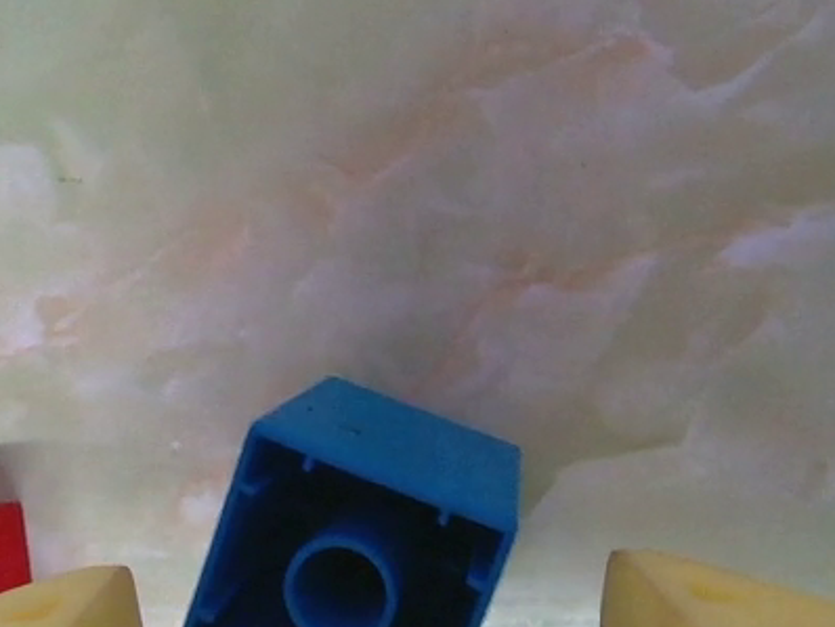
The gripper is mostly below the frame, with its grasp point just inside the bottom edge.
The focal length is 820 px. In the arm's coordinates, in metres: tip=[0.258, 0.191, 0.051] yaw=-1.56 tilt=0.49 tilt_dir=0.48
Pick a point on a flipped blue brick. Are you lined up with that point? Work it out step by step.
Flipped blue brick: pixel (349, 581)
Where the gripper would land: (369, 598)
Offset right in the image ≈ -0.005 m
Offset up in the image ≈ -0.001 m
Image right, in the arm's axes = (cos(yaw), sin(yaw)) = (cos(-1.56), sin(-1.56)) = (0.011, -1.000)
Image up, in the arm's axes = (-sin(yaw), cos(yaw)) = (1.000, 0.011)
Move = offset right × image right + offset up × image up = -0.005 × (0.011, -1.000) + (-0.001) × (1.000, 0.011) = (-0.001, 0.005) m
Target = tip + move = (0.258, 0.191) + (-0.001, 0.005) = (0.257, 0.196) m
Length of the move = √((-0.001)² + 0.005²) = 0.005 m
Lined up (within 0.02 m)? 0.005 < 0.02, so yes
